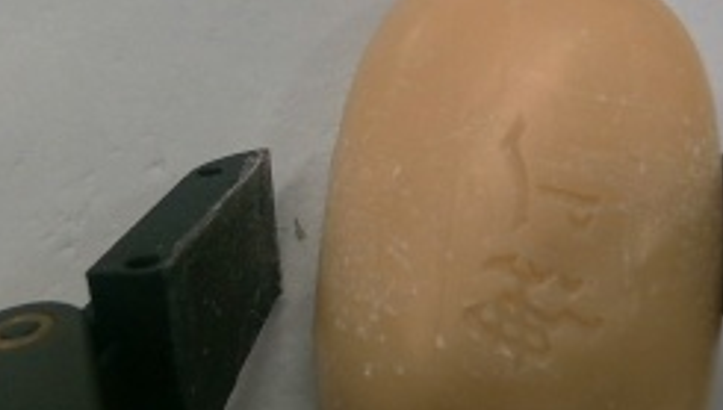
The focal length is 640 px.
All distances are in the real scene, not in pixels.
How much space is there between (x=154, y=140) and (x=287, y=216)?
0.026 metres

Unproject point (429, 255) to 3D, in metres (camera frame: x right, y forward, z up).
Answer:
(0.008, 0.074, -0.006)

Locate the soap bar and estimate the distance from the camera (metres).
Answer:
[520, 252], 0.072 metres

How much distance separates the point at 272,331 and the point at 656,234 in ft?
0.206

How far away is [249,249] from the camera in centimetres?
8.8

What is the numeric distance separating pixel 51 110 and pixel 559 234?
0.295 ft

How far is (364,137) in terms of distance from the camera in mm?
82

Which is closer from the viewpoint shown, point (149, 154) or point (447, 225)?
point (447, 225)

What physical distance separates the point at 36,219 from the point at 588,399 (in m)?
0.093

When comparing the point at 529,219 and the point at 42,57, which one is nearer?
the point at 529,219

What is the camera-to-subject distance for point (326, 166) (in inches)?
4.41

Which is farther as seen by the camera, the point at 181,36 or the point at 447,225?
the point at 181,36

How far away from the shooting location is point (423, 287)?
7.4 cm

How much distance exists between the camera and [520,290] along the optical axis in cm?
7.2

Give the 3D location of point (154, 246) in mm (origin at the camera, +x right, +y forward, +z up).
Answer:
(-22, 72, -4)

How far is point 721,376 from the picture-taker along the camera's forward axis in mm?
101

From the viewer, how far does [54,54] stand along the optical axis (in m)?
0.119

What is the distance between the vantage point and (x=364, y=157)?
81mm
